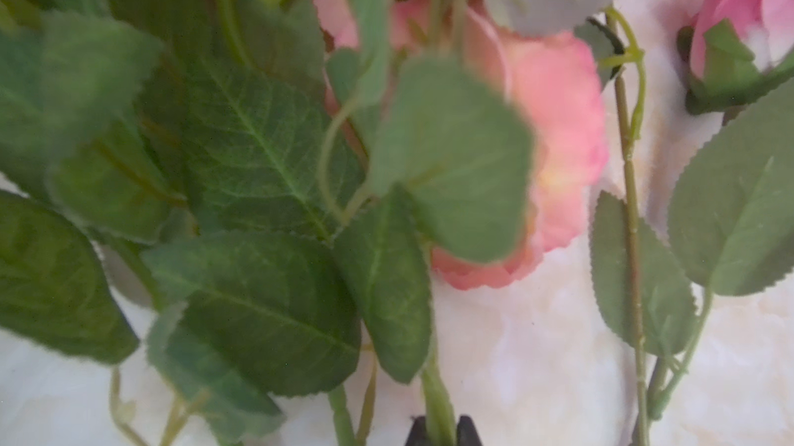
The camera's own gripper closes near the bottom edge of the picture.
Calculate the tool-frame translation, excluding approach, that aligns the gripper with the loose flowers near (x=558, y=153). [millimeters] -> right by 24 mm / up by 72 mm
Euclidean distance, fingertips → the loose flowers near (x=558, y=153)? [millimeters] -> 77 mm
